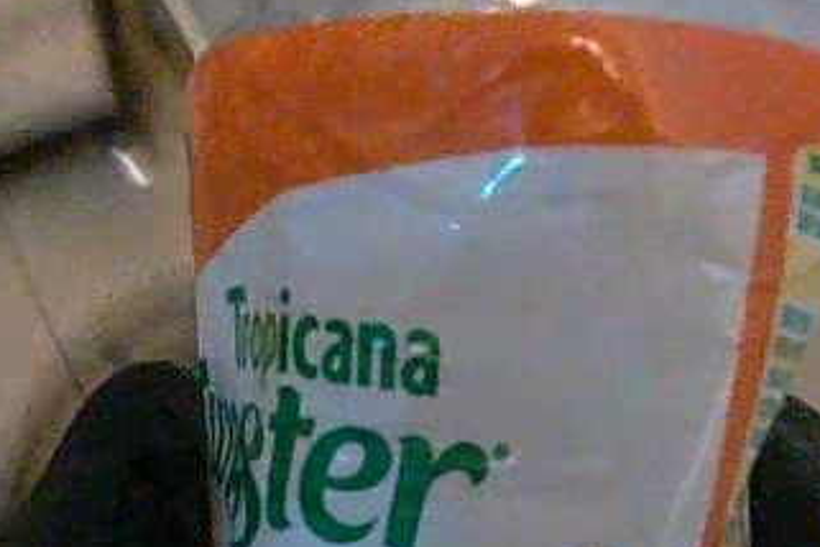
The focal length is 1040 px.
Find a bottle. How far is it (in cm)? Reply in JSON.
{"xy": [542, 139], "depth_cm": 6.1}
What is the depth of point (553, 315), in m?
0.062
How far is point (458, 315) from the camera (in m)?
0.062
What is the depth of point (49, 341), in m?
0.733
